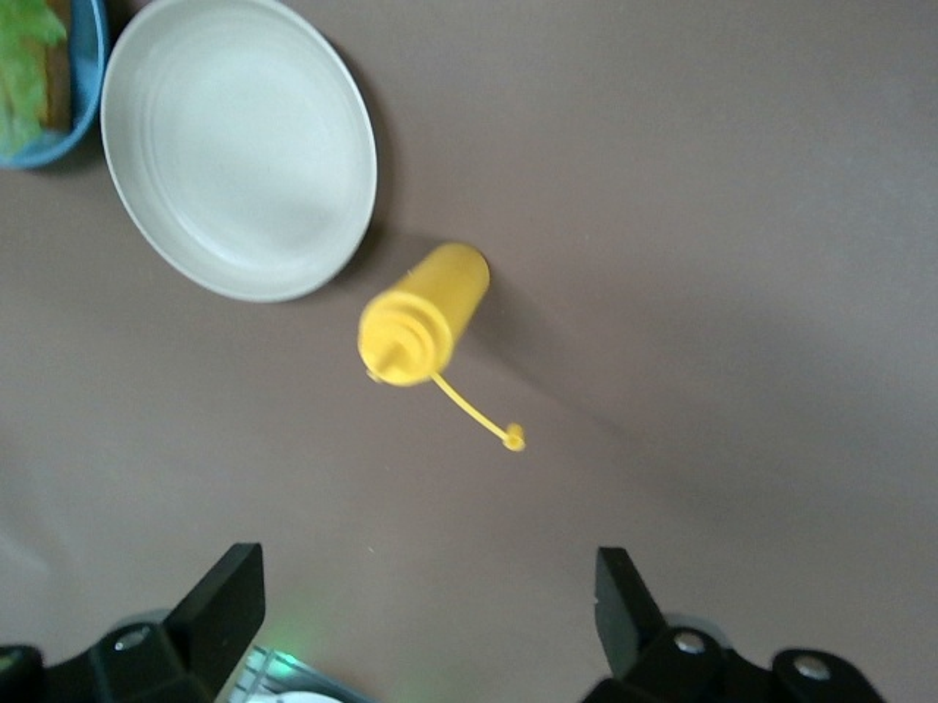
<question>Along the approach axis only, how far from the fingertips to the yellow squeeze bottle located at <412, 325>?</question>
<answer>117 mm</answer>
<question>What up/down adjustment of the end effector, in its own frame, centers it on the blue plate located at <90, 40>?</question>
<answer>Up 244 mm</answer>
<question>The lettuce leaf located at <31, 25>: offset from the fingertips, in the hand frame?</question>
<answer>Left 271 mm / up 246 mm / forward 232 mm</answer>
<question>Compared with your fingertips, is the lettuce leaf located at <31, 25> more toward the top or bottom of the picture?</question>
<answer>Top</answer>
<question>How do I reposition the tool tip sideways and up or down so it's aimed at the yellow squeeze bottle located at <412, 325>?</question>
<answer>Left 17 mm / up 60 mm</answer>
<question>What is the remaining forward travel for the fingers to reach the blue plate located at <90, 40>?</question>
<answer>247 mm</answer>
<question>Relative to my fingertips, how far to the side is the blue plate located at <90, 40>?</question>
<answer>Left 244 mm</answer>
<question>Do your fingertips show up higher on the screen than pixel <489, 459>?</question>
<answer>No</answer>
